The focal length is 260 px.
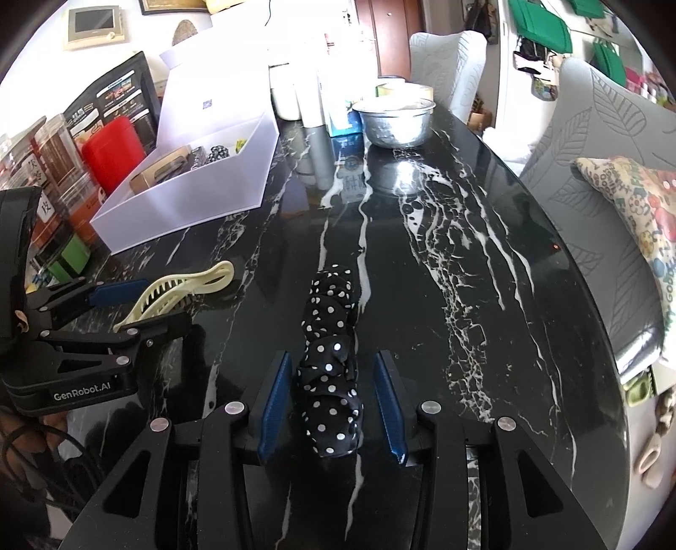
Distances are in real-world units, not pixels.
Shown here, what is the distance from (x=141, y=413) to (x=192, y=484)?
62 millimetres

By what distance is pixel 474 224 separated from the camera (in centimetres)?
18.2

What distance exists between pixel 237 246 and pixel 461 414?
0.651 ft

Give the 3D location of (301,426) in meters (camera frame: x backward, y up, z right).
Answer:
(-0.115, -0.068, -0.016)

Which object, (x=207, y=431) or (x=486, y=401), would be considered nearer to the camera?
(x=207, y=431)

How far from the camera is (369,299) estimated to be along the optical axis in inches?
6.09

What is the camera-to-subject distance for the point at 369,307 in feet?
0.50

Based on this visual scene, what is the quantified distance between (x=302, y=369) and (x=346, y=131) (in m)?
0.33

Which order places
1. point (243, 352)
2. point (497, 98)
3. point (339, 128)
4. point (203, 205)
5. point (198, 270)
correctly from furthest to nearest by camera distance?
point (497, 98) > point (339, 128) > point (203, 205) > point (198, 270) > point (243, 352)

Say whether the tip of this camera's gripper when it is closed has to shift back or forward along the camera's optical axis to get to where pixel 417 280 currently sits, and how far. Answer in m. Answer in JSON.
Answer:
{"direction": "forward", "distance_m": 0.028}

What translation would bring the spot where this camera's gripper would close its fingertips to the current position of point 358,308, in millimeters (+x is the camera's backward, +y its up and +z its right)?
(-22, 25, 14)

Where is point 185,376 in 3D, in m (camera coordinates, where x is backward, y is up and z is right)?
(-0.139, -0.055, -0.093)

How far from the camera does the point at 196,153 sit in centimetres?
32.6

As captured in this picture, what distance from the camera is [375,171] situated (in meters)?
0.25

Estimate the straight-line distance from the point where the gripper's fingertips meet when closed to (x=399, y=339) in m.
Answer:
0.04

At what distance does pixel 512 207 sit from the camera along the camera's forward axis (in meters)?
0.19

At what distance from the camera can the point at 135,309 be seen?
151mm

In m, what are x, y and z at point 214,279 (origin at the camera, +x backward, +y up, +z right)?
(-0.171, 0.007, -0.084)

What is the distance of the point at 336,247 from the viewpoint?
18.6 cm

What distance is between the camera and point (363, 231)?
19.2cm

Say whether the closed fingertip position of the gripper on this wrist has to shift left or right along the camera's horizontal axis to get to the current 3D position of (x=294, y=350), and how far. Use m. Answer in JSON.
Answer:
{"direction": "left", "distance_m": 0.022}

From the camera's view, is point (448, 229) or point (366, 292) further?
point (448, 229)

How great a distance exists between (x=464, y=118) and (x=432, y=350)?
1.935ft

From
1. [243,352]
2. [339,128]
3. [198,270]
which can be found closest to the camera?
[243,352]

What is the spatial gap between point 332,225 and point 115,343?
171mm

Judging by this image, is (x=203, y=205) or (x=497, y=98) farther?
(x=497, y=98)

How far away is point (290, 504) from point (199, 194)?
0.828 feet
